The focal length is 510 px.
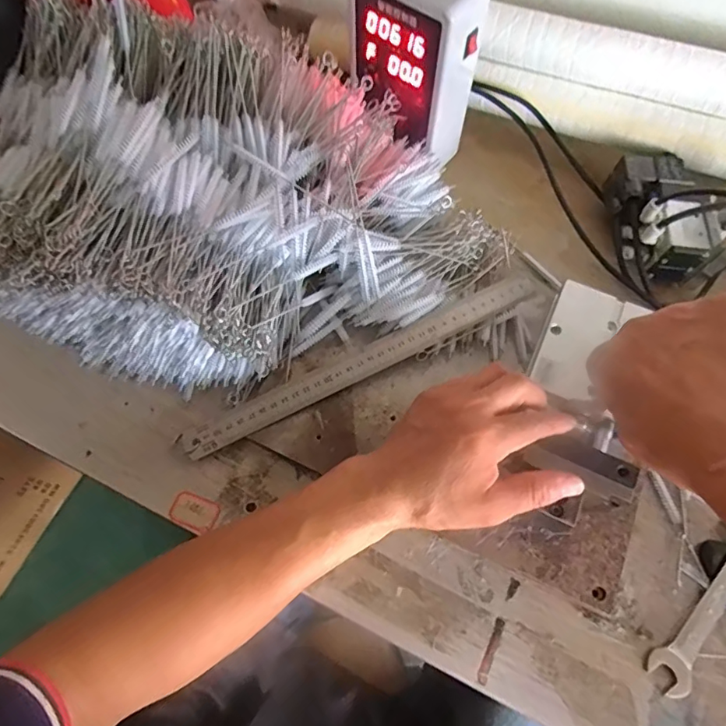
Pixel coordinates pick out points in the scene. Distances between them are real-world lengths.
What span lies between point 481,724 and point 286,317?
43.6 cm

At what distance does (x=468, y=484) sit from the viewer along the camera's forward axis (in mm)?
332

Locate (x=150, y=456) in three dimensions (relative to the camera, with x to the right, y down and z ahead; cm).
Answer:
(-17.7, 7.8, 42.2)

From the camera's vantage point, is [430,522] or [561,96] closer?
[430,522]

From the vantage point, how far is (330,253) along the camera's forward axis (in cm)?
44.1

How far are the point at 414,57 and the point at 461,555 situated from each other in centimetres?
42.3

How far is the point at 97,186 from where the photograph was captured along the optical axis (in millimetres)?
358

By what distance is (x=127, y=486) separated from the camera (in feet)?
1.357

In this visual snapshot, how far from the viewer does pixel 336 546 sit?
0.346m

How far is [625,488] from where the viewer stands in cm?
36.4

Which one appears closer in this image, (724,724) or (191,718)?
(724,724)

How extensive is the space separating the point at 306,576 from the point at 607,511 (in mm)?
235

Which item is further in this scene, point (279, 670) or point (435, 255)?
point (279, 670)

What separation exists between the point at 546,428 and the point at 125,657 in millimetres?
313

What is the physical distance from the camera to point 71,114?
0.370 m

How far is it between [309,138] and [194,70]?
0.363ft

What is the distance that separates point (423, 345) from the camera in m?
0.439

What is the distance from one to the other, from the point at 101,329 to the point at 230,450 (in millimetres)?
143

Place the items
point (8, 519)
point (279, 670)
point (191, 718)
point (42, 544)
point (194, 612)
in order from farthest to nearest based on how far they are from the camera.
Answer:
point (42, 544) → point (8, 519) → point (279, 670) → point (191, 718) → point (194, 612)

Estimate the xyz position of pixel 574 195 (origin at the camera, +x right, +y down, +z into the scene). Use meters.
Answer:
(0.224, -0.178, 0.535)

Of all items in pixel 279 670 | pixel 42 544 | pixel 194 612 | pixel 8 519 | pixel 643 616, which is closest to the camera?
pixel 194 612

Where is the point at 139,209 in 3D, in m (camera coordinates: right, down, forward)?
(-0.164, -0.112, 0.371)

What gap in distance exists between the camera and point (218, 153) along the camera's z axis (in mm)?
424
